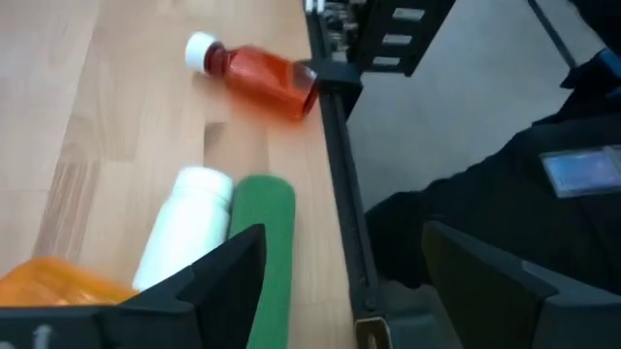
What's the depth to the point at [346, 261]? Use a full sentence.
Along the camera's viewing axis, the point at [346, 261] is 8.0 inches out.
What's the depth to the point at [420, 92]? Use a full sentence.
Along the camera's viewing axis, the point at [420, 92] is 55.3 inches out.
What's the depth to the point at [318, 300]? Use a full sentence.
Along the camera's viewing axis, the point at [318, 300] is 7.5 inches out.
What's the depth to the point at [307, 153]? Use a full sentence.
Along the camera's viewing axis, the point at [307, 153] is 9.3 inches out.
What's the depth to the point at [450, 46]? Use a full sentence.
Along the camera's viewing axis, the point at [450, 46] is 62.7 inches out.
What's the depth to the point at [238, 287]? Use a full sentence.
Along the camera's viewing axis, the point at [238, 287] is 3.1 inches out.
